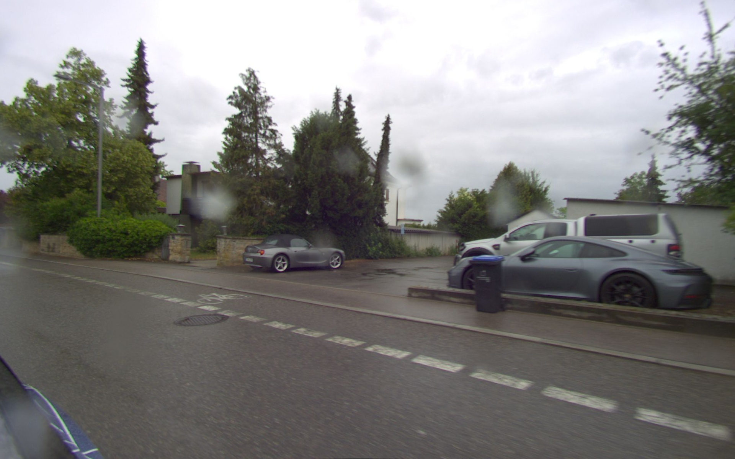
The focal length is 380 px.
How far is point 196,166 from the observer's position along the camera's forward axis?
94.5 feet

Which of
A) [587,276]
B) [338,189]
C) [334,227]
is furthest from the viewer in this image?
[334,227]

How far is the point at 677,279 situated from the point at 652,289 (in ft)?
1.14

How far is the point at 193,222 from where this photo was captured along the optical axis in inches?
1130

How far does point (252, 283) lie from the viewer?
10.3 m

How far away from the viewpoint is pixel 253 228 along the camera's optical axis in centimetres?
1633

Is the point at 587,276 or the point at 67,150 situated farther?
the point at 67,150

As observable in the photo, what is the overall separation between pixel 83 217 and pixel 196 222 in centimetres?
989

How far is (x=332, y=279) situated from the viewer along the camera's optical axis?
457 inches

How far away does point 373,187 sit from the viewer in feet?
55.1

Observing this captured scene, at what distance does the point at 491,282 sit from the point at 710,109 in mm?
4901

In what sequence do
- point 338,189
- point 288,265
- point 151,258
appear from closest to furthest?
point 288,265, point 338,189, point 151,258

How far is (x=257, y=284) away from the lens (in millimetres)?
10069

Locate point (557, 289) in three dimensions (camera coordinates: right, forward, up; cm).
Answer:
(345, 673, -104)

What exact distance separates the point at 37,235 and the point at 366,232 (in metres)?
19.4

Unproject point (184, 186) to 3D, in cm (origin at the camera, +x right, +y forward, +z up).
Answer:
(-1332, 2872, 302)

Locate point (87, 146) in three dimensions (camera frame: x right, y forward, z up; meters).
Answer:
(-15.49, 21.61, 4.49)

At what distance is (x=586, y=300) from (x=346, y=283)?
19.4 feet

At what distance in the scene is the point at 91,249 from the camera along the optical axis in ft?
60.5

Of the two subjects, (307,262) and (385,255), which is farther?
(385,255)

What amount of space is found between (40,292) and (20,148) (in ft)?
53.5

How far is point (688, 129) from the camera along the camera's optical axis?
737 cm

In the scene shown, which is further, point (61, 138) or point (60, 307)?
point (61, 138)
